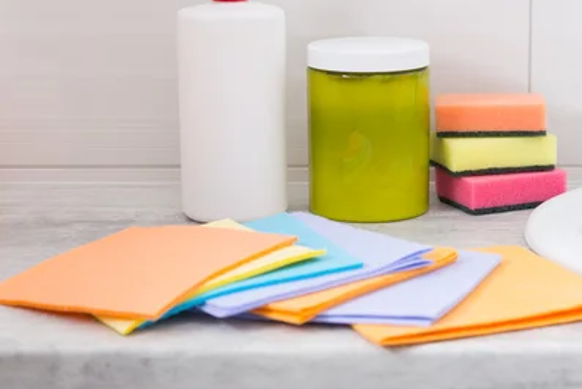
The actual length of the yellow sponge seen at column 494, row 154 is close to 10 centimeters.
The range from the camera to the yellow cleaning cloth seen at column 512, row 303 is 102 centimeters.
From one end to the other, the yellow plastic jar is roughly 14 centimeters.
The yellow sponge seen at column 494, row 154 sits 124 centimeters from the camera.
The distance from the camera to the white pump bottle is 119 centimeters.
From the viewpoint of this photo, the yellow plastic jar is 121 centimeters away.
